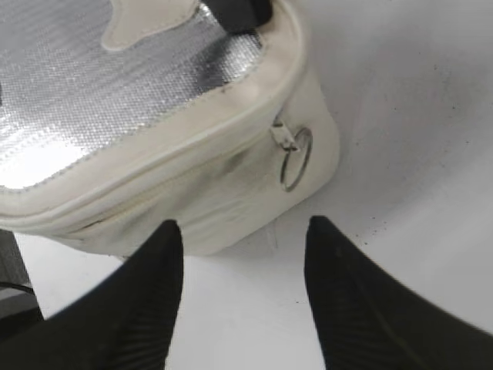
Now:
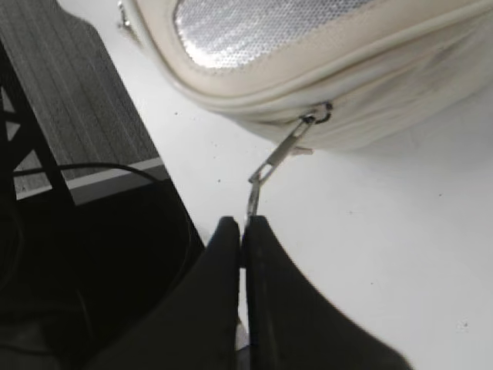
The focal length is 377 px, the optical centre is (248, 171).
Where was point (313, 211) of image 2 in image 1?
[181, 327]
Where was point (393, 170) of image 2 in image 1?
[253, 275]
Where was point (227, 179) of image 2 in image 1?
hidden
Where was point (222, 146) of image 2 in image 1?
[92, 263]
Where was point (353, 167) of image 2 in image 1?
[217, 275]
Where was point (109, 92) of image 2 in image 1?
hidden
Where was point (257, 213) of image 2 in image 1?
hidden
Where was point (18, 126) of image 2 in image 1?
out of view
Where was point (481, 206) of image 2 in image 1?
hidden
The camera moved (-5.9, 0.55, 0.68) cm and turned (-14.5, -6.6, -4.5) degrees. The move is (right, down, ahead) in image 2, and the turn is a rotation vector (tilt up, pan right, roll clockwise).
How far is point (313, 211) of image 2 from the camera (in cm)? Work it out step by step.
In image 1: (181, 327)
Lens distortion: small
Without the rotation = (181, 327) rotated by (14.5, 6.6, 4.5) degrees = (221, 219)
Parallax in x = 221 - 313 = -92 px
Pixels from centre = 221 - 248 = -27 px
Depth = (focal length * move right - pixels from centre * move ahead) / parallax = (377 * (-5.9) - (-27) * 0.68) / (-92) = (-2224.3 - (-18.36)) / (-92) = -2205.94 / (-92) = 24.0 cm
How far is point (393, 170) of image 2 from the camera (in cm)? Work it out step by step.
In image 1: (253, 275)
Lens distortion: small
Without the rotation = (253, 275) rotated by (14.5, 6.6, 4.5) degrees = (292, 179)
Parallax in x = 292 - 393 = -101 px
Pixels from centre = 292 - 248 = 44 px
Depth = (focal length * move right - pixels from centre * move ahead) / parallax = (377 * (-5.9) - 44 * 0.68) / (-101) = (-2224.3 - 29.92) / (-101) = -2254.22 / (-101) = 22.3 cm
